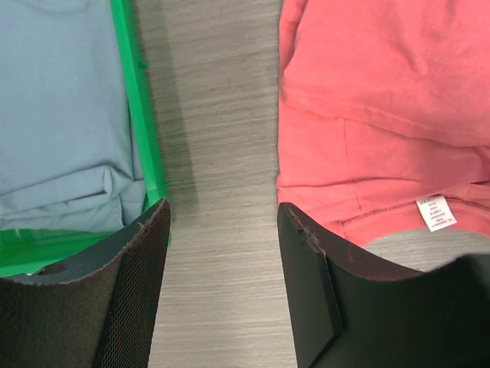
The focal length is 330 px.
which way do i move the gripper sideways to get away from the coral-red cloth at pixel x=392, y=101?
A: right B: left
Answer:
B
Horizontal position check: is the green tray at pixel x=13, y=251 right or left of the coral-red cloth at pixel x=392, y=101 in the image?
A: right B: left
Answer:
B
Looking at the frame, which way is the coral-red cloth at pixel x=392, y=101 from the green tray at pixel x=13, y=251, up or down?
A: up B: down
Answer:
A
